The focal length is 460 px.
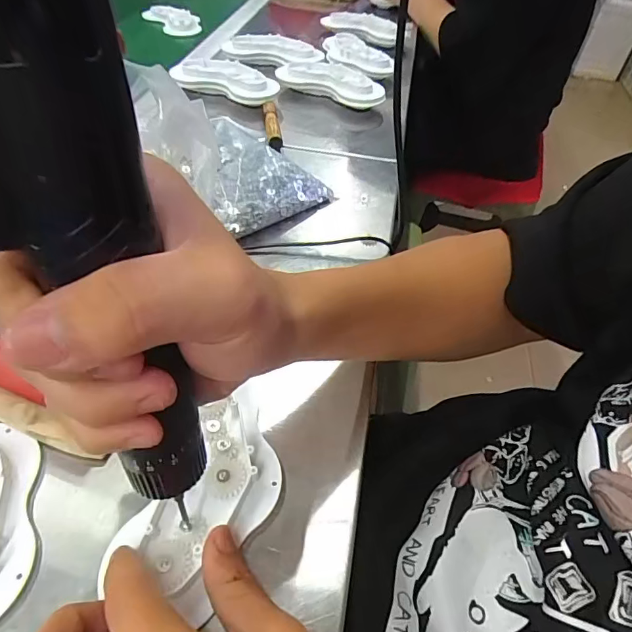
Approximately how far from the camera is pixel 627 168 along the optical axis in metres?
0.28

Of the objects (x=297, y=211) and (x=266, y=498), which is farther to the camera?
(x=297, y=211)

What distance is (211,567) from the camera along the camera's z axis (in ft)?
0.69

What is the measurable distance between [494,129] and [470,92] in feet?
0.36

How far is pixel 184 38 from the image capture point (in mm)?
799

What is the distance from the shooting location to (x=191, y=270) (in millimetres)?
136

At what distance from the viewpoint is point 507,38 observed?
2.697ft

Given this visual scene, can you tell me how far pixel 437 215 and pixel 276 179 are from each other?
1.04m

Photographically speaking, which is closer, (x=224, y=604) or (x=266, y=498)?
(x=224, y=604)

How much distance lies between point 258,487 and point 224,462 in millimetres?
24

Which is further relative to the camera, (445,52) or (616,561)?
(445,52)

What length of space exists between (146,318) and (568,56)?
1072 mm

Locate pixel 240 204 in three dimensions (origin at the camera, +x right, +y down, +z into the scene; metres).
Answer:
(-0.066, -0.097, 0.401)

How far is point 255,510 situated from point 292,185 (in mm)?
291

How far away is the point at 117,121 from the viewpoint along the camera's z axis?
0.396 feet

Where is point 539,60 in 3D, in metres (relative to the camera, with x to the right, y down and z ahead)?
(0.428, -0.489, 0.879)

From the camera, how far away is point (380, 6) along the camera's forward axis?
937 mm

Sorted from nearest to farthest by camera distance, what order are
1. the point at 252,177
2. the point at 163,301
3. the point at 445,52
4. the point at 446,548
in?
the point at 163,301 < the point at 446,548 < the point at 252,177 < the point at 445,52

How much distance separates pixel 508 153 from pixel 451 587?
3.087ft

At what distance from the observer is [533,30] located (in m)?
0.83

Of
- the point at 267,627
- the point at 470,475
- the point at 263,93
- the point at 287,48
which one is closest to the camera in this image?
the point at 267,627

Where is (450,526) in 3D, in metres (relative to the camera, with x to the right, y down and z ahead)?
(0.081, 0.127, 0.278)

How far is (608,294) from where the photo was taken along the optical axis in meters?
0.26
